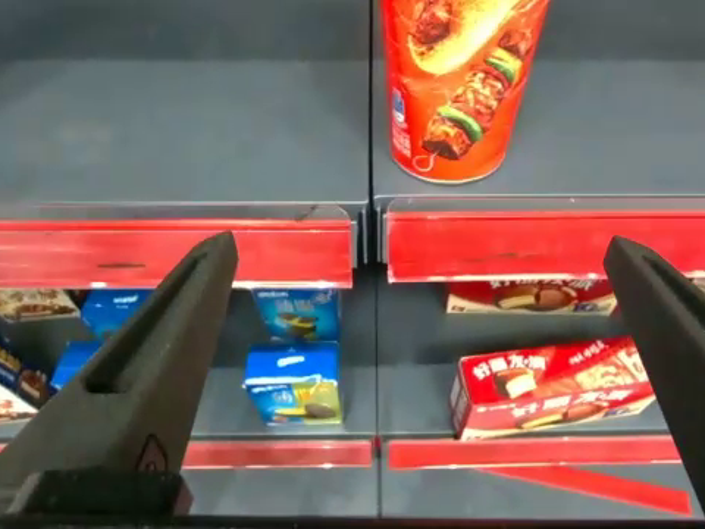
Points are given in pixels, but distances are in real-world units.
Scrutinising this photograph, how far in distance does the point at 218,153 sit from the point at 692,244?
0.911 ft

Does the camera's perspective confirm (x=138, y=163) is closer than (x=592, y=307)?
Yes

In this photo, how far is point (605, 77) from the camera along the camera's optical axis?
30.1 cm

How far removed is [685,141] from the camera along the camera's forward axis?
262 mm

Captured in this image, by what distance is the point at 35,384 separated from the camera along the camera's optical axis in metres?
0.566

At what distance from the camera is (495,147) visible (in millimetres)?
242

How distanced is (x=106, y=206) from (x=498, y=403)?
0.386m

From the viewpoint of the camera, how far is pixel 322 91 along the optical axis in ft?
1.064

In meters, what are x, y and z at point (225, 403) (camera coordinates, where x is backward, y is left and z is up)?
(-0.581, 0.150, -0.166)

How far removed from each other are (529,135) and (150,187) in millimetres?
223

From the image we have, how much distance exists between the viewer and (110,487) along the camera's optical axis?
64mm

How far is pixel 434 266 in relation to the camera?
10.05 inches

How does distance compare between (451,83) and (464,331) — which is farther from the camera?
(464,331)

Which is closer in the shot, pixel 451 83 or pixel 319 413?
pixel 451 83

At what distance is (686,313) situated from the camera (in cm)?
8.8

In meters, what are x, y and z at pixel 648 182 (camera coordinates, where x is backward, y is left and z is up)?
(-0.246, -0.161, 0.044)

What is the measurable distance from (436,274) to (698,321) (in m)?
0.170
